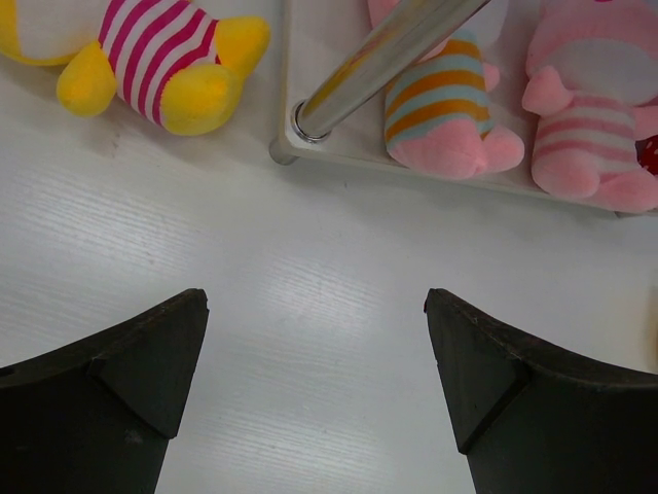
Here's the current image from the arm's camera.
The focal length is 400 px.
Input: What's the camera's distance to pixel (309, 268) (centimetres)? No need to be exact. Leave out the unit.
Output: 34
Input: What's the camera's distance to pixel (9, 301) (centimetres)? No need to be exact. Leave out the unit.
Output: 25
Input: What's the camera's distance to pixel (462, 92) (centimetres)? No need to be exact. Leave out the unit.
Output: 24
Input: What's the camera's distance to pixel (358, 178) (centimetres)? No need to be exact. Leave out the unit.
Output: 36
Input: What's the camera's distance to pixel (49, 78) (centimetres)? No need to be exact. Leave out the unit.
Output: 27
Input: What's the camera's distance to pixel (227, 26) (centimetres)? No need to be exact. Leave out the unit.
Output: 26
